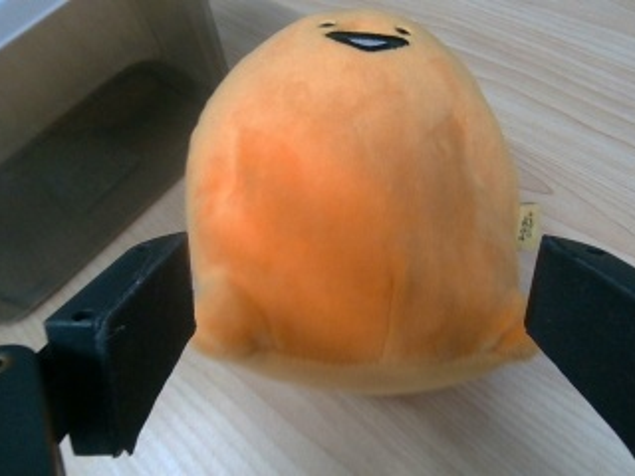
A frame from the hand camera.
Query: Depth estimate for point <62, 233>, please. [inches] Just the number.
Result: 10.1
Query: I need to know: is point <423, 250> nearer the camera than point <489, 48> is?
Result: yes
Query: Next: point <368, 139> or point <574, 447>, which is closer to the camera?
Result: point <368, 139>
Query: Is point <536, 72> located more distant from the camera compared to point <491, 219>?
Result: yes
Query: Could you estimate how far the plush at <354, 199> is from the camera (inches)? Just the number.
Result: 4.6
Query: Point <62, 233> is how far from the plush at <354, 199> (inches)? Just the number.
Result: 8.5
